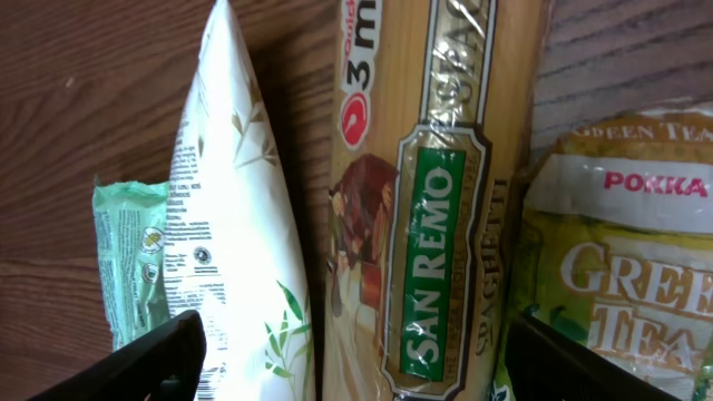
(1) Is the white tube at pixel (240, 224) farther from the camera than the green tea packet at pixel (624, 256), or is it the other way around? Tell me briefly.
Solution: The white tube is the farther one.
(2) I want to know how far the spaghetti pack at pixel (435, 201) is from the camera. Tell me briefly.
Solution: 100 mm from the camera.
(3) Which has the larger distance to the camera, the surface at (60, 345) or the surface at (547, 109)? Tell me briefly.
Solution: It's the surface at (60, 345).
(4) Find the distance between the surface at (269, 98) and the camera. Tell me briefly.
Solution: About 182 mm from the camera.
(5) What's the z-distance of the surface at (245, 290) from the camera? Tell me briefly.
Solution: That's 148 mm.
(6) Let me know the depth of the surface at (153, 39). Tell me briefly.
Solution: Looks like 211 mm.
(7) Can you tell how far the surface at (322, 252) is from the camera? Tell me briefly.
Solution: Roughly 176 mm from the viewpoint.
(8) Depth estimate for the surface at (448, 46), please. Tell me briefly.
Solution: Estimated at 97 mm.
